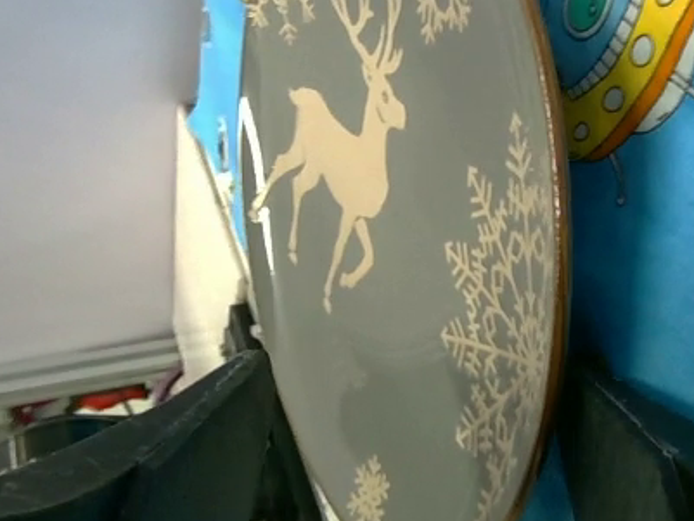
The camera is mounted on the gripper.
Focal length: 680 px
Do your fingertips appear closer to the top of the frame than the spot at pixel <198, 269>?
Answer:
No.
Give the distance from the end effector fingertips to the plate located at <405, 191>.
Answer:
It measures 6.2 centimetres.
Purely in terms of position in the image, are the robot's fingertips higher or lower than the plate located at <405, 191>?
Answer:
In the image, the robot's fingertips appear lower than the plate located at <405, 191>.
